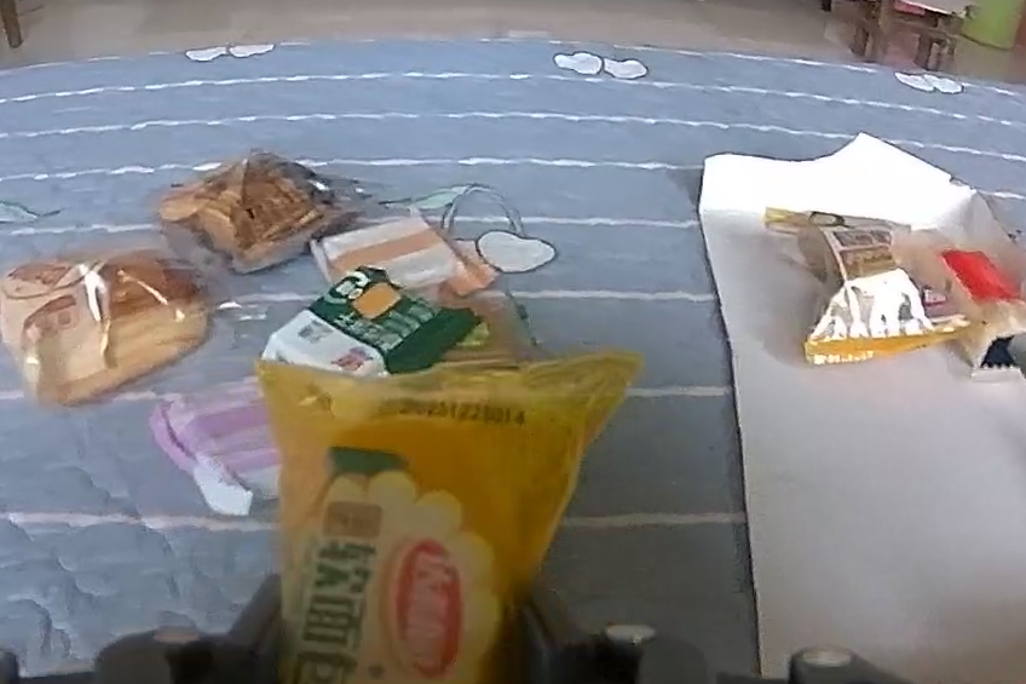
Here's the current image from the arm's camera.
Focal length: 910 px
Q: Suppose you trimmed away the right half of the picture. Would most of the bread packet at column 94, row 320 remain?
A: Yes.
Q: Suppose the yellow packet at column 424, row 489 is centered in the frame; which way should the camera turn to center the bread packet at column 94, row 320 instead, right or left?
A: Left.
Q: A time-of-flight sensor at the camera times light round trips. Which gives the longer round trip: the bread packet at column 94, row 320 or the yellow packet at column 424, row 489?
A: The bread packet.
